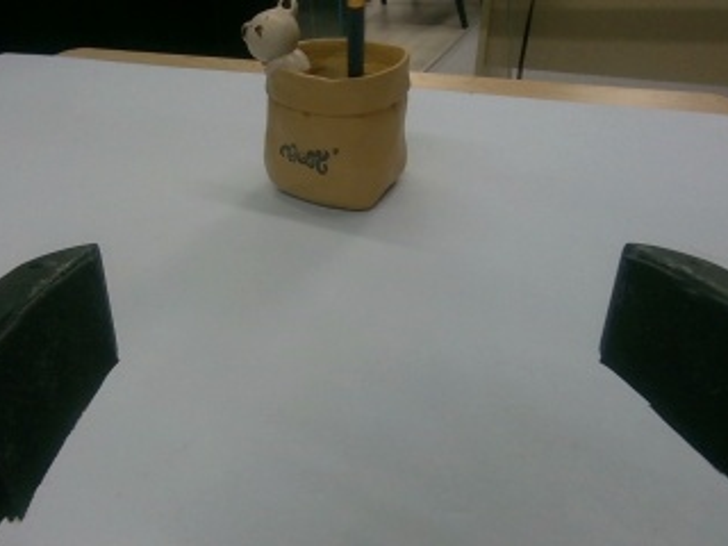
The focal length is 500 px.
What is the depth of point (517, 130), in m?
0.352
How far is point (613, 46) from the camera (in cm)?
133.4
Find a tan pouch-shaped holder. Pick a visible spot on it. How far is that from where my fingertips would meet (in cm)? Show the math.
Where the fingertips would meet: pixel (361, 301), depth ~ 11.2 cm
Tan pouch-shaped holder: pixel (335, 121), depth ~ 25.4 cm
Forward = object depth - fingertip depth = 25.4 - 11.2 = 14.2 cm
Right of the fingertips ~ -0.2 cm
Down from the fingertips ~ -8.4 cm
Total distance = sqrt(forward**2 + right**2 + down**2) = sqrt(14.2**2 + (-0.2)**2 + (-8.4)**2) = 16.5 cm
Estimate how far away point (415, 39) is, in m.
2.963
